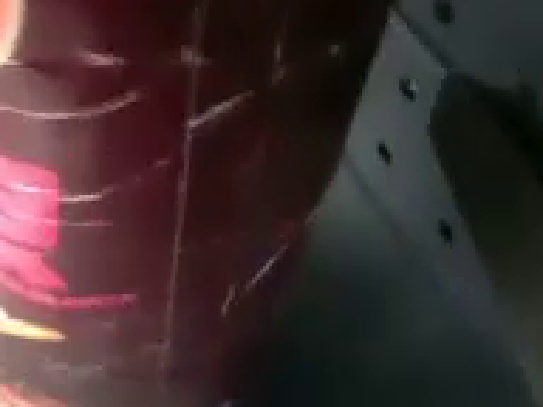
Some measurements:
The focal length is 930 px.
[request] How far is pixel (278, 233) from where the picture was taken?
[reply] Approximately 5 inches.
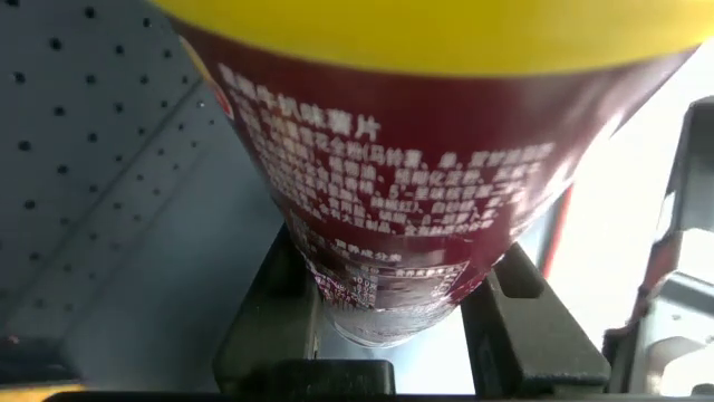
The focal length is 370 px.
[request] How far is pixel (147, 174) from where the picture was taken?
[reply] Approximately 11 inches.
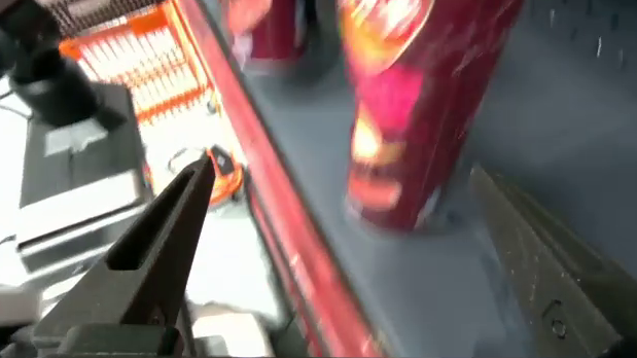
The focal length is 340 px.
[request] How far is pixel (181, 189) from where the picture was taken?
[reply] Approximately 4 inches.
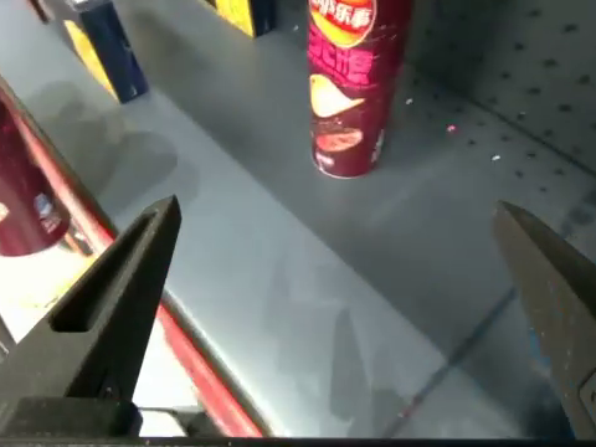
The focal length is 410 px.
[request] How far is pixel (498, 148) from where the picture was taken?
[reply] Approximately 14 inches.
